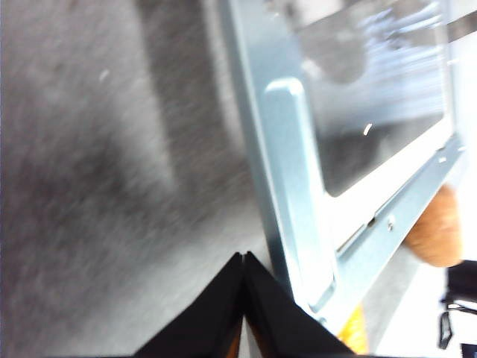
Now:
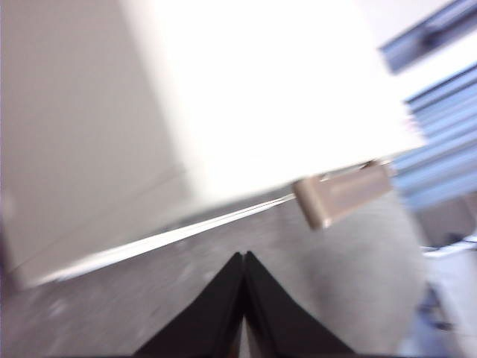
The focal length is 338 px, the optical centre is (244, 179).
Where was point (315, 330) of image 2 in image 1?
on the gripper
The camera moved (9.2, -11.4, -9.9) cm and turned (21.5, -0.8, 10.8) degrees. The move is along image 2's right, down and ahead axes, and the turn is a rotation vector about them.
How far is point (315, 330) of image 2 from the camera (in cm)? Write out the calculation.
Match in image 1: it moves with the camera, so can't triangulate
Depth ≈ 7.1 cm
